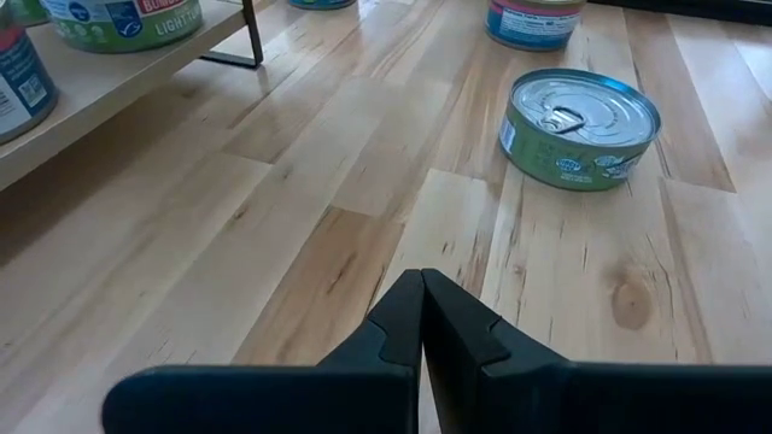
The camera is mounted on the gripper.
Would you say the can seen at (580, 125) is wider than 16 cm? No.
Say which is nearer to the lens: the tin seen at (532, 24) or the can seen at (580, 125). Tell me briefly. Should be the can.
